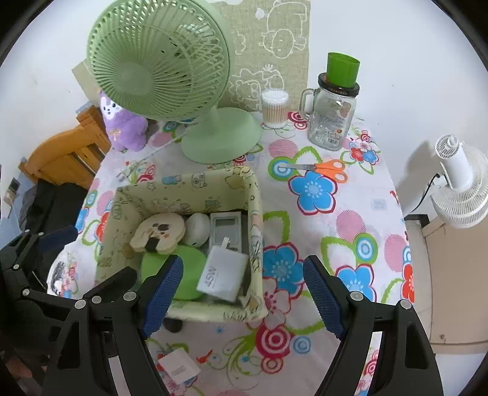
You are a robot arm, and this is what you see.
**Question:** Going by the image alone, is the round green lid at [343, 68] on the right or the left of the small white square charger block at [221, 279]?
**Answer:** right

**Question:** Suppose the fingers open to 70 millimeters. Is the small white square charger block at [221, 279] too wide to slip between them? Return a boolean.
**Answer:** false

**Question:** For a robot that picked up the small white square charger block at [221, 279], which way would it carry it to reach the purple plush rabbit, left or right in the frame?
**Answer:** left

